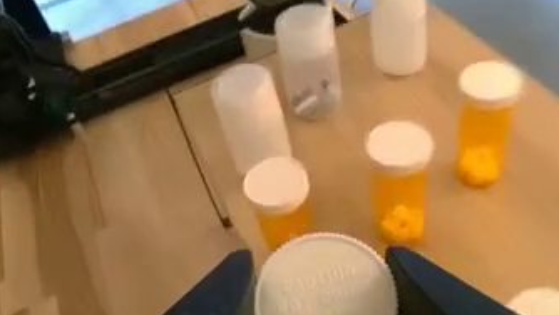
the surface at [49, 72] vs the surface at [25, 307], which is further away The surface at [49, 72]
Estimate, in the real 3D scene, the distance from the surface at [49, 72] to the surface at [66, 0]. Write numbers in words. Ninety-one inches
How far apart are the surface at [39, 47] and the surface at [67, 92] in real space, point to point? Write numbers in words. Four inches
